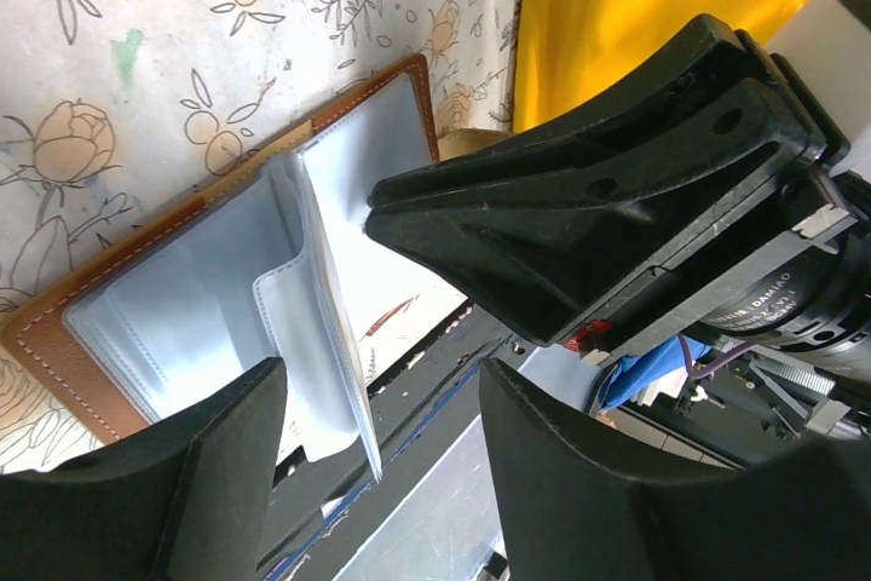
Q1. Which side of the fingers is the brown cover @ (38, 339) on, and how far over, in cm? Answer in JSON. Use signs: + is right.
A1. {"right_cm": -8.1}

